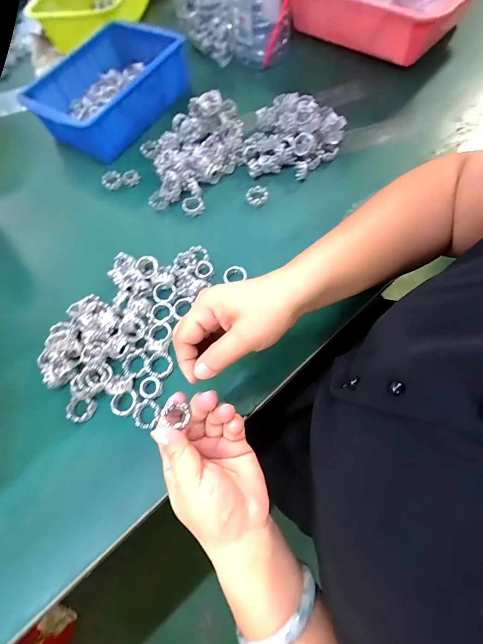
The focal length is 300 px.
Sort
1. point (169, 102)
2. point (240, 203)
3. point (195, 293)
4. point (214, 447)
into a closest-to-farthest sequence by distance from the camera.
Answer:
point (214, 447)
point (195, 293)
point (240, 203)
point (169, 102)

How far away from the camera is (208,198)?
1.409ft

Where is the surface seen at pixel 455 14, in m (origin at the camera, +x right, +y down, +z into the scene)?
(0.339, -0.487, 0.476)

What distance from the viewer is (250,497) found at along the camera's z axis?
23.2 cm

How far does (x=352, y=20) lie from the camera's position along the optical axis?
1.506ft

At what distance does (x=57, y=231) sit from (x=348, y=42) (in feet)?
1.86

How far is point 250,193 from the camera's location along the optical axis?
0.41m

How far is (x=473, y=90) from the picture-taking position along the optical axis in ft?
1.60

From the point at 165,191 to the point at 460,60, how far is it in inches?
20.76

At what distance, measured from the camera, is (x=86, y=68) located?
52.4cm

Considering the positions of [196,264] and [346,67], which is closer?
[196,264]

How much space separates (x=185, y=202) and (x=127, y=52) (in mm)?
357

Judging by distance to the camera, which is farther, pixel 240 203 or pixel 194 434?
pixel 240 203

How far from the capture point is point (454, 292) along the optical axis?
0.20m

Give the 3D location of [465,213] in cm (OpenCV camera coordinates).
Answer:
(19.3, -9.3, 25.9)

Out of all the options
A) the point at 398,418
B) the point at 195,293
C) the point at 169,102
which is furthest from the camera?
the point at 169,102

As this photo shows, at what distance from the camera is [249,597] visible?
0.687 feet

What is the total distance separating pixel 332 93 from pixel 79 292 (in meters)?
0.54

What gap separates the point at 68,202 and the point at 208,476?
19.73 inches

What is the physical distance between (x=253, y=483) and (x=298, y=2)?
2.192ft

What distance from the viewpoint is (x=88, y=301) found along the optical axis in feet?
1.21

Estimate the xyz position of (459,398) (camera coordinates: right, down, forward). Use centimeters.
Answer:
(11.5, 4.1, 15.9)

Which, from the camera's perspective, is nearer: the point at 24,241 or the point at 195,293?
the point at 195,293
